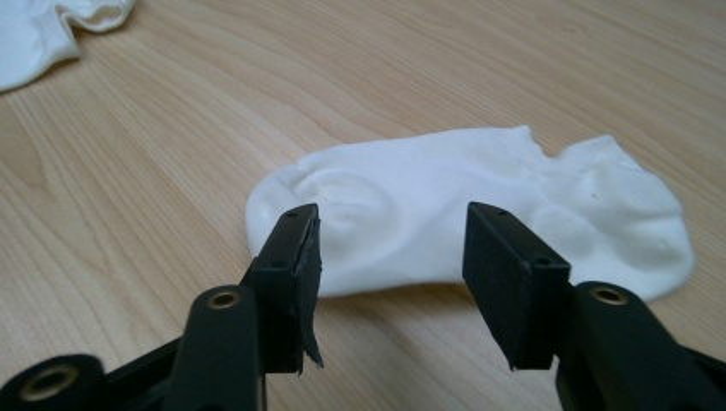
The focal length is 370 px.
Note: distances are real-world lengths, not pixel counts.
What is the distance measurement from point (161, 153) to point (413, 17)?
0.587 feet

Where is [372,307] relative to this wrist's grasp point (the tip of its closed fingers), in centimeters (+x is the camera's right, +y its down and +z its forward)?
(-0.5, 3.0, 2.1)

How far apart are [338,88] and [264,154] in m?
0.059

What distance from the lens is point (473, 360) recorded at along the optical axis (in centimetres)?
12.9

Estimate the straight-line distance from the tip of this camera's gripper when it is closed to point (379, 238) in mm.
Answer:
24

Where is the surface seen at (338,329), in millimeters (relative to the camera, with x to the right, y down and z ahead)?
(-8, 44, 131)

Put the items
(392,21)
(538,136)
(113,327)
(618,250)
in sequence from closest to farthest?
(113,327)
(618,250)
(538,136)
(392,21)

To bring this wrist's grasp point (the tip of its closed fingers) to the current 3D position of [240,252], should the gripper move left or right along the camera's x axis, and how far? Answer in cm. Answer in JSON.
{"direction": "left", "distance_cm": 5.5}

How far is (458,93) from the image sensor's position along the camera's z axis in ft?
0.679

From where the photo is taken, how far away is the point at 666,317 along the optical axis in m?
0.143

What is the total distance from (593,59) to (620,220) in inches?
5.46

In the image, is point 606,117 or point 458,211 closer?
point 458,211

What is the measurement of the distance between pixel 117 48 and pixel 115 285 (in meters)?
0.143

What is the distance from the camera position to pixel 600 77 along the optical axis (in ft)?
0.745

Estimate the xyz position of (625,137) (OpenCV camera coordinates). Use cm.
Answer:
(14.2, -3.6, 19.9)

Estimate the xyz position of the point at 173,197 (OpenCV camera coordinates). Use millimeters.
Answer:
(-78, -3, 154)

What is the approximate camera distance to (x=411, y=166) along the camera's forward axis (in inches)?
6.47

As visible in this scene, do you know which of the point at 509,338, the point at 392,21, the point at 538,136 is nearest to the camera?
the point at 509,338

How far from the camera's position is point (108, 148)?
0.542ft

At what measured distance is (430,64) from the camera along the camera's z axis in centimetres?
22.0

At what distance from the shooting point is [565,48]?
24.1 cm

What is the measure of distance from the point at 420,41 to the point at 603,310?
0.208 m

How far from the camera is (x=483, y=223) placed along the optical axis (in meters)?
0.086

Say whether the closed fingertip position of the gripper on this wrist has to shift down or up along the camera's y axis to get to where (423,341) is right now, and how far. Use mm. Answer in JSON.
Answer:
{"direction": "down", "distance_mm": 42}

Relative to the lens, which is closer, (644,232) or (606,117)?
(644,232)

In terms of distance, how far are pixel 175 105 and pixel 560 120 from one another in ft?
0.662
